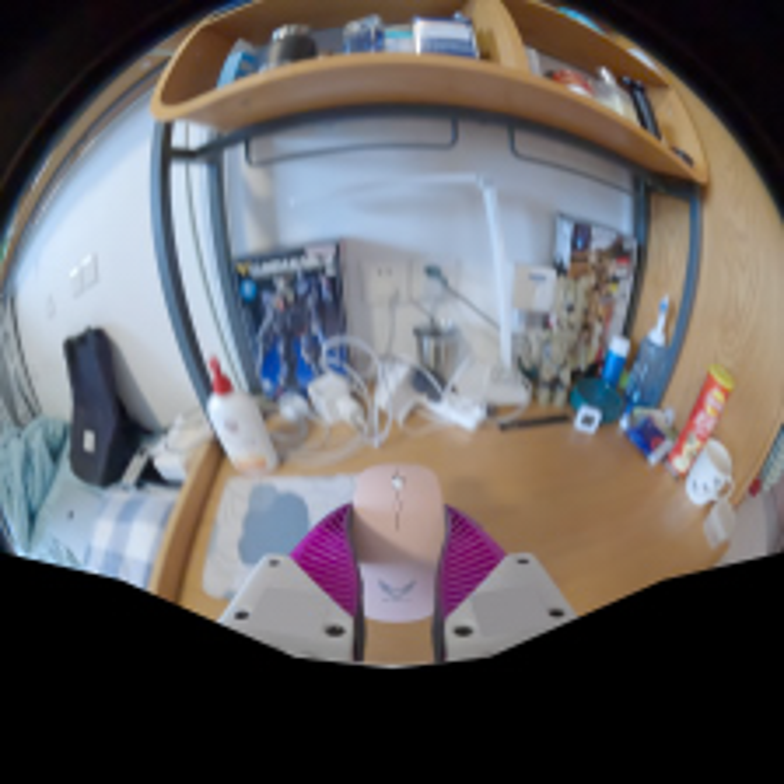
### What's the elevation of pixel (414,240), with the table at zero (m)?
Its height is 0.292 meters.

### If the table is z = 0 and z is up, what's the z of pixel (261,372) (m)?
It's 0.077 meters up.

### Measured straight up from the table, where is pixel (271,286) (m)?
Its height is 0.247 meters.

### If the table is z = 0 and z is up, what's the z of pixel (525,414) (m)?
It's 0.000 meters up.

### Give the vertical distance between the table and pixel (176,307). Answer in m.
Its height is 0.281 meters.

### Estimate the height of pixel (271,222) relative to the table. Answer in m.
It's 0.358 meters up.

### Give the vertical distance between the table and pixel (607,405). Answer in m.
It's 0.021 meters up.

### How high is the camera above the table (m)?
The camera is at 0.371 meters.

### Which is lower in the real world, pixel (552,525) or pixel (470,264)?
Pixel (552,525) is lower.

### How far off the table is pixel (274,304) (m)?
It's 0.212 meters up.

